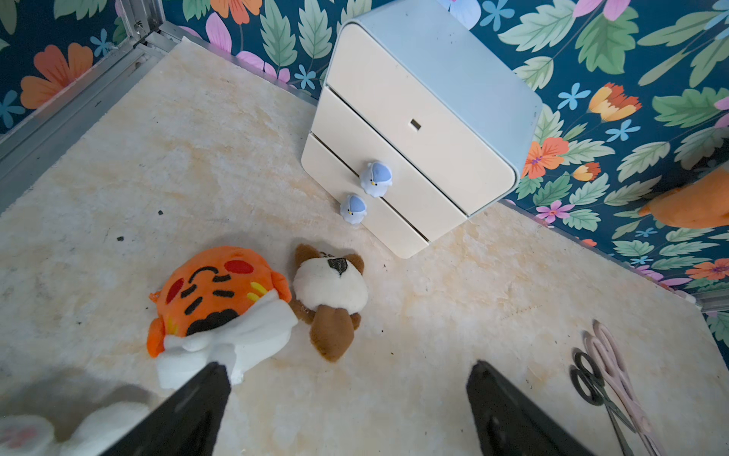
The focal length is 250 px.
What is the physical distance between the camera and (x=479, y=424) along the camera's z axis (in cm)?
9.0

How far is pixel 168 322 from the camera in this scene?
178 millimetres

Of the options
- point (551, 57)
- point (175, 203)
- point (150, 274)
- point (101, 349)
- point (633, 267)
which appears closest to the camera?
point (101, 349)

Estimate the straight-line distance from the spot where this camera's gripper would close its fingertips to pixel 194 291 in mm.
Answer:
139

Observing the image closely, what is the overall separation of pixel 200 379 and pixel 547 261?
52.1cm

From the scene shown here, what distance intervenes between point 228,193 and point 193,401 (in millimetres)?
243

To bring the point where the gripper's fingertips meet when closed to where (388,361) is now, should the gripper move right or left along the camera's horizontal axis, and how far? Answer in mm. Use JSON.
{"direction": "right", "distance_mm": 37}

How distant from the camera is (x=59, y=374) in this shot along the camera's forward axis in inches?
6.96

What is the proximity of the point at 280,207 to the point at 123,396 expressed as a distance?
0.634ft

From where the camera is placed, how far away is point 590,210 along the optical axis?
0.469 m

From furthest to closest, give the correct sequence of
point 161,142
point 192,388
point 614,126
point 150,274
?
point 614,126
point 161,142
point 150,274
point 192,388

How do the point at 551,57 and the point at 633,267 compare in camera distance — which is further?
the point at 633,267

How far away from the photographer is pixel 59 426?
167 mm

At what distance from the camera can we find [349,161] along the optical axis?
26.8 centimetres

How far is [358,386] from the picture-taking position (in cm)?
24.5

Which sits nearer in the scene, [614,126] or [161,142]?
[161,142]

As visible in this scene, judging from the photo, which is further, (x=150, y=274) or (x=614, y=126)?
(x=614, y=126)

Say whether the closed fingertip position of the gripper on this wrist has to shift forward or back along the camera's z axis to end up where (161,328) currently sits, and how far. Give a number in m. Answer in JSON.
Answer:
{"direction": "forward", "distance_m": 0.085}

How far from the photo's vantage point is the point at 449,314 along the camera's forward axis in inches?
12.43

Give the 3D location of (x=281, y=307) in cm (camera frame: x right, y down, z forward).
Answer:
(-5.4, 5.5, 19.4)

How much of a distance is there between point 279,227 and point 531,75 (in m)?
0.359

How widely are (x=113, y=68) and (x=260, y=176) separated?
0.224 m

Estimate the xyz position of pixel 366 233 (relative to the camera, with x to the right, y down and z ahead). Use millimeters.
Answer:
(16, 5, 319)

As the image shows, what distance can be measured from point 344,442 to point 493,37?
0.431m

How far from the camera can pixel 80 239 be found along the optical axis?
213 millimetres

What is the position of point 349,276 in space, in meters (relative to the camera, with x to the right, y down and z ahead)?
(-0.003, 0.042, 0.247)

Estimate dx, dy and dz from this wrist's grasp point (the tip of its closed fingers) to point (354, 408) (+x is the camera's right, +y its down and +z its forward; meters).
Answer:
(0.001, 0.105, 0.140)
